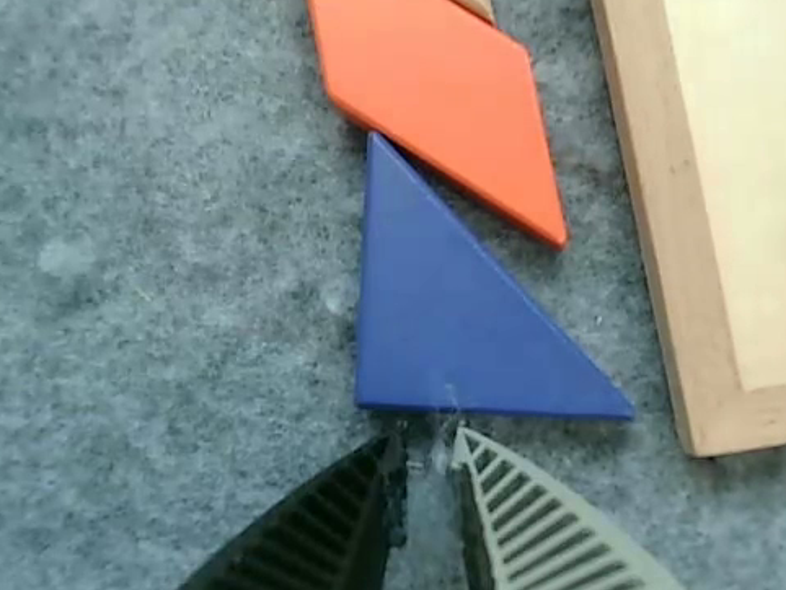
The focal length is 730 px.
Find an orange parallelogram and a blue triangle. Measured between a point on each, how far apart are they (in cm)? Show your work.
Orange parallelogram: at (424, 74), depth ≈ 12.6 cm
Blue triangle: at (454, 338), depth ≈ 12.3 cm
Gap across the image ≈ 4.5 cm
Depth gap = 12.6 - 12.3 = 0.3 cm
Distance = sqrt(gap across the image^2 + depth gap^2) = sqrt(4.5^2 + 0.3^2) = 4.5 cm
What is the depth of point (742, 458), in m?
0.128
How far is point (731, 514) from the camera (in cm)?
12.8
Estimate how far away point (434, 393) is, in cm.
12.3
